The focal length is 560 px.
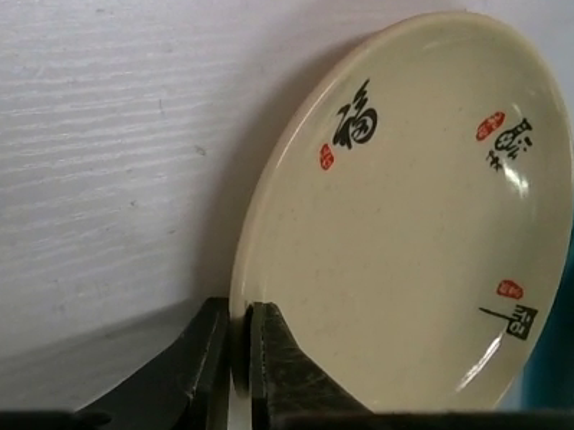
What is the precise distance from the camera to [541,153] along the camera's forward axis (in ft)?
0.655

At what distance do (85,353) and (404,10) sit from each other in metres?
0.127

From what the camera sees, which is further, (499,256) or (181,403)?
(499,256)

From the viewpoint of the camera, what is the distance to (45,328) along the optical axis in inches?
4.77

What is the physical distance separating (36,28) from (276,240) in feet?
0.246

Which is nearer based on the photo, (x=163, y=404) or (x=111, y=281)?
(x=163, y=404)

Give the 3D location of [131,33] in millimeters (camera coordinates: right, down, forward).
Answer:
(-33, -38, 121)

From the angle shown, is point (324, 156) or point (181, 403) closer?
point (181, 403)

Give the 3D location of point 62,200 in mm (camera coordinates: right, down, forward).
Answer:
(-48, -3, 118)

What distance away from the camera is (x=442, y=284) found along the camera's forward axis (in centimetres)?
19.8

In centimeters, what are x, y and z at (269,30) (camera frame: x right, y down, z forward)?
(-0.4, -4.5, 14.0)

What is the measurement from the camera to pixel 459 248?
199mm

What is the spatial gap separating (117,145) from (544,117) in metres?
0.142

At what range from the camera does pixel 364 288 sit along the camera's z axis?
0.175 meters

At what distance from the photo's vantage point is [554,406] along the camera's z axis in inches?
9.84

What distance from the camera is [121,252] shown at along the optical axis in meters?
0.128

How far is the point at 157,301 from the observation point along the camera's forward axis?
0.137 m

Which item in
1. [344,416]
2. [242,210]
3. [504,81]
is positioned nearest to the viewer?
[344,416]

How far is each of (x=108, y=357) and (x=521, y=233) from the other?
15.3 cm

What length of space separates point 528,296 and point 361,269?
0.266 feet

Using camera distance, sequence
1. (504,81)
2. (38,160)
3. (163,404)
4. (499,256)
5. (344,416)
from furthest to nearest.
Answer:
(499,256) → (504,81) → (38,160) → (163,404) → (344,416)

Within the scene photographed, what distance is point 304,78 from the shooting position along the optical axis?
0.488ft

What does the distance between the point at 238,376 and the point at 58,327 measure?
4.6cm
